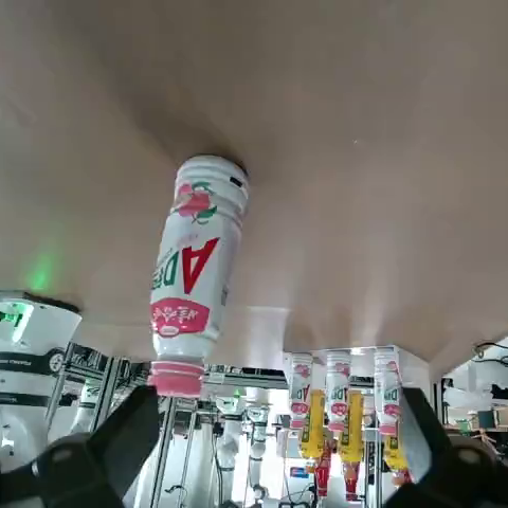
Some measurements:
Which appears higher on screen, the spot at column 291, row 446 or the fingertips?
The fingertips
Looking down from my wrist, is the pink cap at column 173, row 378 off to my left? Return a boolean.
True
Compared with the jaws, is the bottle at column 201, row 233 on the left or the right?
Left
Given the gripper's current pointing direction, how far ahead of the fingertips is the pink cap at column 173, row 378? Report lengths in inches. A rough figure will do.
5in
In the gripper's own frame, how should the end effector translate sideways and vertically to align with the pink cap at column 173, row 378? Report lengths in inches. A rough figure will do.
4in left, 2in down
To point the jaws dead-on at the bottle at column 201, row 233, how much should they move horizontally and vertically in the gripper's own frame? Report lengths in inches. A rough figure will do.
3in left, 2in up
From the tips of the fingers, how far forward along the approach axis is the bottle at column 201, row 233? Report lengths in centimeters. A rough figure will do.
18cm
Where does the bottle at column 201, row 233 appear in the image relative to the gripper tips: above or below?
Above
